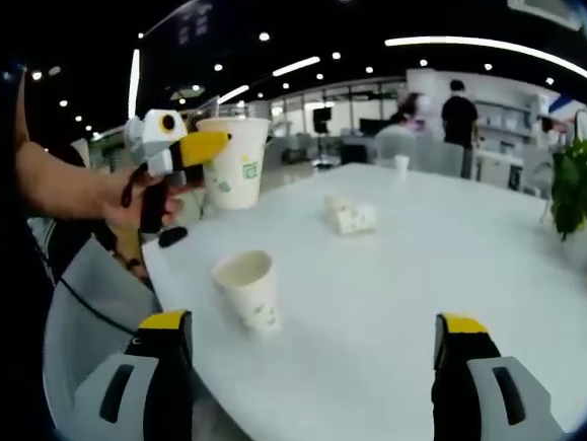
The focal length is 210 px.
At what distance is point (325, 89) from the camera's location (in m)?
4.99

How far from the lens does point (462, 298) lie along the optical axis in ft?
0.78

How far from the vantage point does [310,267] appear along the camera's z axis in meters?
0.38

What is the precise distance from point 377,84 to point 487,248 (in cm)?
542.8

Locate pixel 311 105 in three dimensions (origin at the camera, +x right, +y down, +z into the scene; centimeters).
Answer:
(44.0, -308.0, 518.2)

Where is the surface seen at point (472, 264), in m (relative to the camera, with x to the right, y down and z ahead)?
(0.339, 0.085, 0.298)

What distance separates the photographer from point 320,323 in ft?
0.86

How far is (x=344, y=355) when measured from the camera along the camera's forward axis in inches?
8.31

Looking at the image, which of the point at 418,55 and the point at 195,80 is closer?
the point at 418,55

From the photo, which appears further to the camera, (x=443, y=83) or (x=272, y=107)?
(x=272, y=107)

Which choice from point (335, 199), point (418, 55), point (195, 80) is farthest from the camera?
point (195, 80)

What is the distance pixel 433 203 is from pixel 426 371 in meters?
0.56

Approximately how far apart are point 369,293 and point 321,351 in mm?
123

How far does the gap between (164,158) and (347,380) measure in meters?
0.29

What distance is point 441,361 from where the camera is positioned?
60 mm

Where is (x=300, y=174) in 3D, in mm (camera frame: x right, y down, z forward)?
(143, -954, 4428)

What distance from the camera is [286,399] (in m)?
0.17

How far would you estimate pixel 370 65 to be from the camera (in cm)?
403.2

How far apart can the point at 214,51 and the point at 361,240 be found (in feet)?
14.03

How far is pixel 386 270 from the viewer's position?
341 mm

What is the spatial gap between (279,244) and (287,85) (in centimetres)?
599.6

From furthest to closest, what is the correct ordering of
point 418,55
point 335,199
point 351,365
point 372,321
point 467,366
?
1. point 418,55
2. point 335,199
3. point 372,321
4. point 351,365
5. point 467,366

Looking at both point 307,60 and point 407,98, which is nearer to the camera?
point 407,98
